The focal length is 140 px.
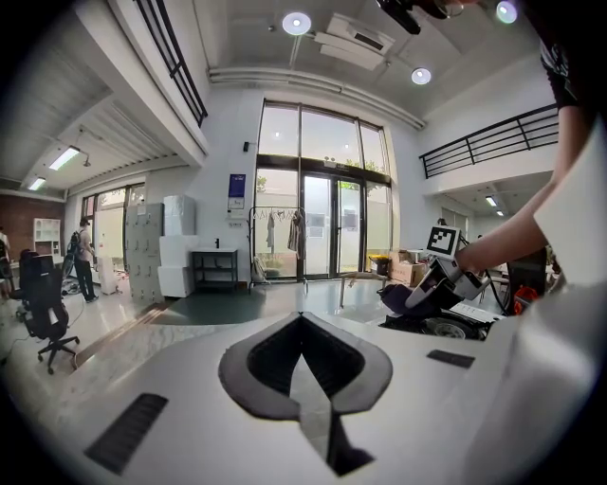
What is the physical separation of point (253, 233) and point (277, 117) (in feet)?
9.092

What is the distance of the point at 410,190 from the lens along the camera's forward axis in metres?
3.227

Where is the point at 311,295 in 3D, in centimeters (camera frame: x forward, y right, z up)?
(233.8, 20.4, -88.5)

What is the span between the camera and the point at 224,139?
2.275m

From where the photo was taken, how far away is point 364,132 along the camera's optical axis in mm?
3204

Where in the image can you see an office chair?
(46, 308)

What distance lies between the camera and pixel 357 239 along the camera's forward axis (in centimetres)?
327.8

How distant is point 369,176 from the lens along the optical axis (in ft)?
10.517

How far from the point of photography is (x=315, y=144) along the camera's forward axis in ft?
9.567

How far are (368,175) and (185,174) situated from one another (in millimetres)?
4052

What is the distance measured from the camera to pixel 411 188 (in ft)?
10.602

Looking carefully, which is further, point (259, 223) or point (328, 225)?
point (328, 225)

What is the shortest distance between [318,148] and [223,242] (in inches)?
112.65

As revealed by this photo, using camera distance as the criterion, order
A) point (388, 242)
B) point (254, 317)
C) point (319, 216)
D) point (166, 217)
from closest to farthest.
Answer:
point (254, 317), point (166, 217), point (319, 216), point (388, 242)

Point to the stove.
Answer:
(446, 329)

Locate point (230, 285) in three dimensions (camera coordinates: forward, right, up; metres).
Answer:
(2.194, -1.132, -0.710)

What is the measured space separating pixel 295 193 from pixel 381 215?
2.291m

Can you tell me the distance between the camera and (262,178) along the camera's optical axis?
2.741 m

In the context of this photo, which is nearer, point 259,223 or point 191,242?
point 191,242
